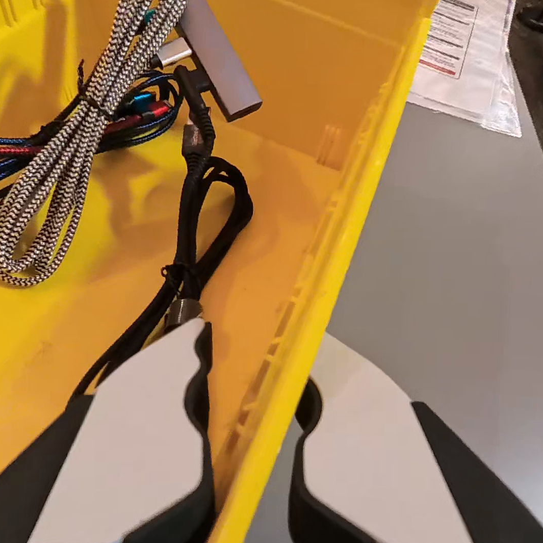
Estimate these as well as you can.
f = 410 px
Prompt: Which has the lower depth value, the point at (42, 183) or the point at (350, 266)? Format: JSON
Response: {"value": "point at (42, 183)"}

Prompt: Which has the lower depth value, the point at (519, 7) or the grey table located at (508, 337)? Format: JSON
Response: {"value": "grey table located at (508, 337)"}

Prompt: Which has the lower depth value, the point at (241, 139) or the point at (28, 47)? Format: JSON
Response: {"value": "point at (28, 47)"}

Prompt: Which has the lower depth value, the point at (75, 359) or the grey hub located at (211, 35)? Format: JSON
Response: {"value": "point at (75, 359)"}

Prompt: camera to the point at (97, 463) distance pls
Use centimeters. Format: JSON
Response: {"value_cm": 7.1}

